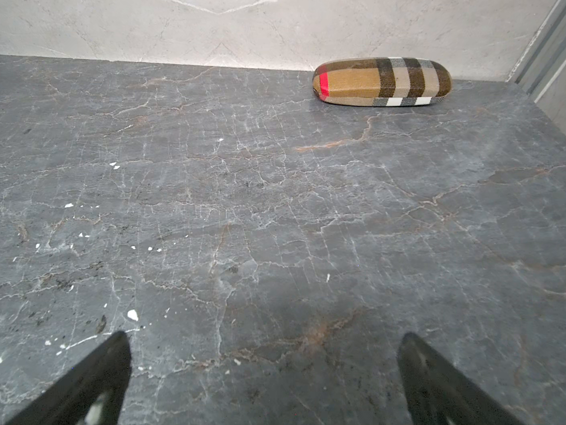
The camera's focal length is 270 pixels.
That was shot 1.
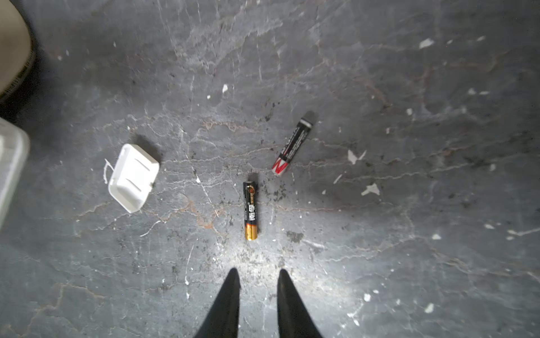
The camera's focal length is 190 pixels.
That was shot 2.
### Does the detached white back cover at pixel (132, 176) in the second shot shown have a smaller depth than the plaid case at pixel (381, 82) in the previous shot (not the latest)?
Yes

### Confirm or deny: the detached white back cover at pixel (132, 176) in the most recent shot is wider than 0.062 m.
No

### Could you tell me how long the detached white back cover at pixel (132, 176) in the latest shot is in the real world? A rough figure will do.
0.06 m

